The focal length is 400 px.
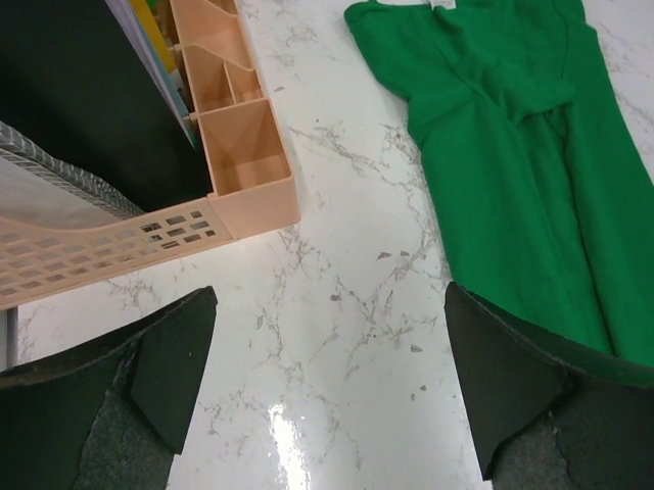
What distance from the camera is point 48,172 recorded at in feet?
0.738

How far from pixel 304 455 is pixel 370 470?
5.6cm

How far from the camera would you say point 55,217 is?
0.278m

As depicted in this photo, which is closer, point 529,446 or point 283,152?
point 529,446

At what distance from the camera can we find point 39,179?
0.760 ft

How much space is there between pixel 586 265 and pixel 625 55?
288 millimetres

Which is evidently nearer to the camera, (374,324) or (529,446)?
(529,446)

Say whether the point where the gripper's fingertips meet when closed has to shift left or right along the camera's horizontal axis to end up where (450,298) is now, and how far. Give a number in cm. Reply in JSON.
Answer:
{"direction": "right", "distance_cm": 4.4}

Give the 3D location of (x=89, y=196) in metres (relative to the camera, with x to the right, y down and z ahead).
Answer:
(-0.163, -0.034, 0.265)

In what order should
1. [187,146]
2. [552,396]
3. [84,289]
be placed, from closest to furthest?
[552,396] → [187,146] → [84,289]

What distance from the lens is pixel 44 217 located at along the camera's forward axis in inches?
10.79

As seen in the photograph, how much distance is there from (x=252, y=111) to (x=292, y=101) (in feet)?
0.365

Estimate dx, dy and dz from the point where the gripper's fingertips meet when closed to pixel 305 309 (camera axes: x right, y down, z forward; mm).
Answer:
(-24, 40, 221)

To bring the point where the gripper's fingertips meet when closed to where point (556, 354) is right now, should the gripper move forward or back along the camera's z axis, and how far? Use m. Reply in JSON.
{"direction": "back", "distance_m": 0.067}

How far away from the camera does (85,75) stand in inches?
8.30

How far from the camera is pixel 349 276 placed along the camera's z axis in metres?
0.381

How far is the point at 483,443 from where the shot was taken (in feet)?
0.370

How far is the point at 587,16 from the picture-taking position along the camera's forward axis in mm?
495

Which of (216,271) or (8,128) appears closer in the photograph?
(8,128)

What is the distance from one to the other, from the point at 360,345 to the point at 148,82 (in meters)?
0.261

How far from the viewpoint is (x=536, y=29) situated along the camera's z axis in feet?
1.526

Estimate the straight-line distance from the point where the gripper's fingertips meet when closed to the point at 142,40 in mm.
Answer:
181

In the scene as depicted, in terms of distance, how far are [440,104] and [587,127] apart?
15.6 centimetres

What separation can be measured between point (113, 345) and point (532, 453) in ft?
0.311

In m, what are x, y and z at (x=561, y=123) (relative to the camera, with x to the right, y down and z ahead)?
(0.245, -0.133, 0.425)

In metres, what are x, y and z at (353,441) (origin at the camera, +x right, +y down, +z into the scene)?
(0.017, 0.163, 0.333)

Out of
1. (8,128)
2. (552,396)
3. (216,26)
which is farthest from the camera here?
(216,26)
